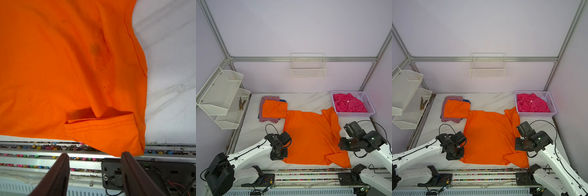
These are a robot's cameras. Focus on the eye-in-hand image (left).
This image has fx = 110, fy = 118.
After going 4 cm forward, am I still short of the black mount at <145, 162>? yes
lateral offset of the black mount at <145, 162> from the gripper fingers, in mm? 115 mm to the right
